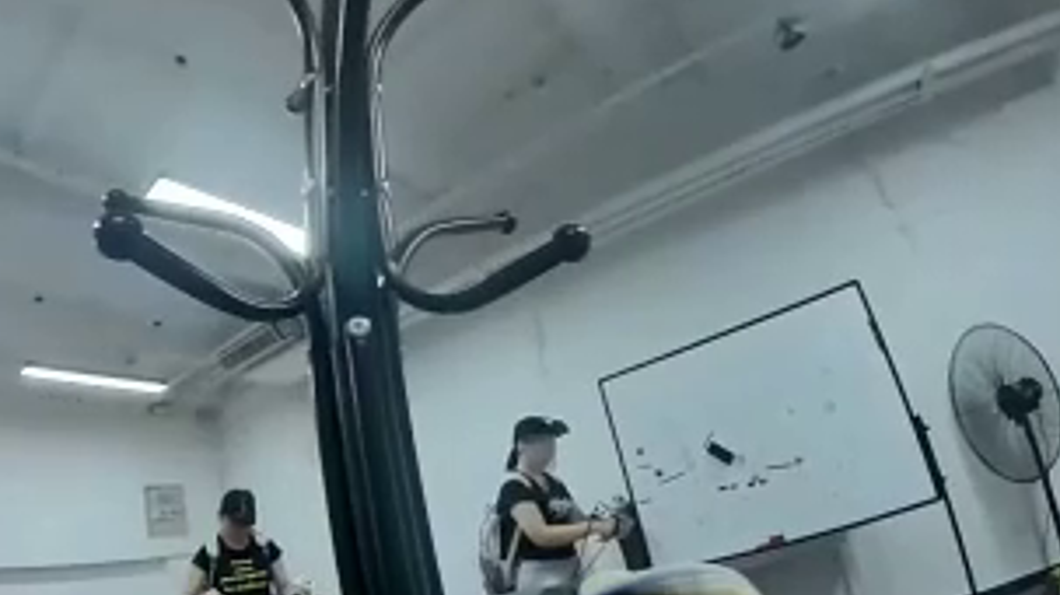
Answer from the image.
how wide the whiteboard near (x=764, y=435) is? (in centimeters) Digits only.
119
what is distance of the fan to the camera
(in centimeters) Digits only.
212
